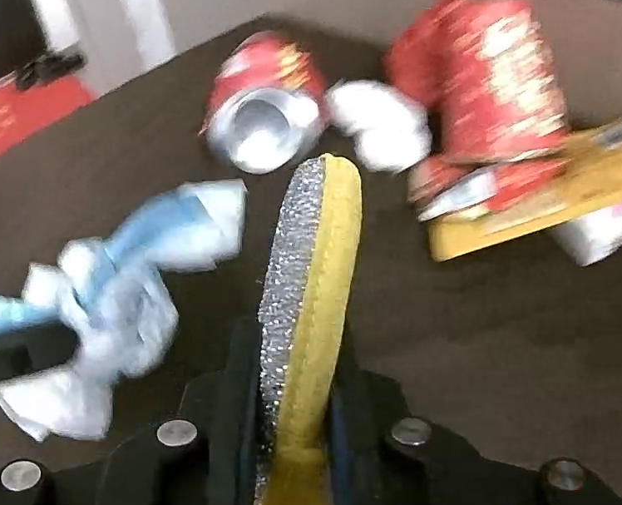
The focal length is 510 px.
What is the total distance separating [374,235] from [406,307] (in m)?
0.051

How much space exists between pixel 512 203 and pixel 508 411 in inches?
3.96

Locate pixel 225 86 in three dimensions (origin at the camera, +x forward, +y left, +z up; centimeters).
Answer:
(32.8, 5.7, 11.0)

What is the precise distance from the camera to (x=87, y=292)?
17.0 centimetres

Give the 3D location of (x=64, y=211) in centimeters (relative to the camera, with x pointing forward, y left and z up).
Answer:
(33.2, 17.4, 2.6)

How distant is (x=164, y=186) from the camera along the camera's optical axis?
0.332 m

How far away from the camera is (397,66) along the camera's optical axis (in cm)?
32.0

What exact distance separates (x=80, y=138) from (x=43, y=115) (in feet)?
4.465

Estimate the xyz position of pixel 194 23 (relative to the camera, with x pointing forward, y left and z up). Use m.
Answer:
(0.711, 0.178, 0.346)

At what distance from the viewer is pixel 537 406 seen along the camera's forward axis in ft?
0.632

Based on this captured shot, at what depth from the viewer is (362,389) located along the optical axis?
0.312 ft

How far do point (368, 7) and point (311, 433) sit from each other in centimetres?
41.6

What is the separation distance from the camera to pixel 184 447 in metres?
0.078

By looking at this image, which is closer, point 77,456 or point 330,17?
point 77,456

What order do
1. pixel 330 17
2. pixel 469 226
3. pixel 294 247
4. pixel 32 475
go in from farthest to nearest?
1. pixel 330 17
2. pixel 469 226
3. pixel 294 247
4. pixel 32 475

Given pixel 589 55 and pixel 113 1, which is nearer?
pixel 589 55

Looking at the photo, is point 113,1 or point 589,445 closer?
point 589,445

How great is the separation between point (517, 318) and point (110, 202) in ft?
0.868

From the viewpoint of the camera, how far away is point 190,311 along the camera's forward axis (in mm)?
257

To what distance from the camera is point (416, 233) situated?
27.1 centimetres

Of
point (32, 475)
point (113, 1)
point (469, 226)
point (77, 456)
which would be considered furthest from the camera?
point (113, 1)

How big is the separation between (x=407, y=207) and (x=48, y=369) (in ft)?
0.670

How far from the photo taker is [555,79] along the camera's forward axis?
319 millimetres
